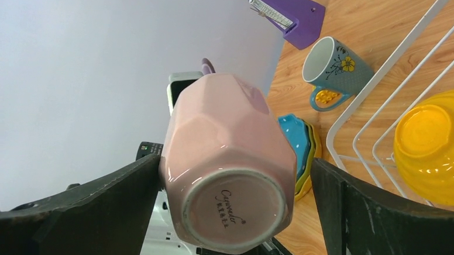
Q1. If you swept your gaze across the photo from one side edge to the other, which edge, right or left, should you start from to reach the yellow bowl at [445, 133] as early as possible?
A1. right

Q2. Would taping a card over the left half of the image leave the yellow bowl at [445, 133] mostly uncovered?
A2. yes

